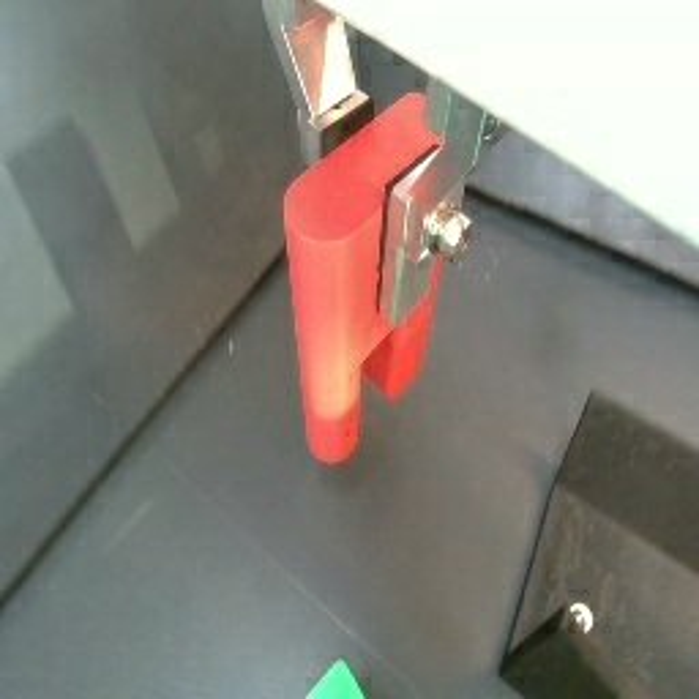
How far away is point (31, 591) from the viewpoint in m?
0.21

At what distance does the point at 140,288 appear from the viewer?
25.0 centimetres

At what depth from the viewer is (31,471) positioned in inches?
8.44

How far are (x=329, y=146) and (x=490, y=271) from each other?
0.637 feet

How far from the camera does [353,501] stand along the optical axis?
0.749 ft

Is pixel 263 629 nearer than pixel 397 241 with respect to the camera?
No

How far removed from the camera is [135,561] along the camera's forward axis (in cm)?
21.9

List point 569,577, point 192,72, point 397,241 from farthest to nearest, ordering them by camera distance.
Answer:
point 192,72 > point 569,577 > point 397,241

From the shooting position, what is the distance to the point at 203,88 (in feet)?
0.91

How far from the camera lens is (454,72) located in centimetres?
7.5

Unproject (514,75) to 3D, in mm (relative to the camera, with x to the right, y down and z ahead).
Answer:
(28, -33, 68)

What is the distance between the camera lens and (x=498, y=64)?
6.9 centimetres

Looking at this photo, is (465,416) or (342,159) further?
(465,416)

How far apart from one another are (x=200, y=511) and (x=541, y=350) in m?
0.21

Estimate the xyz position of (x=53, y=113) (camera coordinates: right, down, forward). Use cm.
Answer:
(-15.5, -9.6, 22.7)

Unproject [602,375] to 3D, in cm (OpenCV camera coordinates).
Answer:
(15.8, 1.0, 25.7)

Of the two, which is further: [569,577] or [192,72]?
[192,72]

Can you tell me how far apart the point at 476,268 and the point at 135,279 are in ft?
0.73

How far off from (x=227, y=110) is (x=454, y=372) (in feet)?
0.65

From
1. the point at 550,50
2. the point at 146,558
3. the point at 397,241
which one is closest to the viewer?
the point at 550,50

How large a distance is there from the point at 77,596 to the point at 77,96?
0.20m

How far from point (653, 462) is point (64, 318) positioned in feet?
0.99

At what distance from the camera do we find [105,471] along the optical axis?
0.24 meters
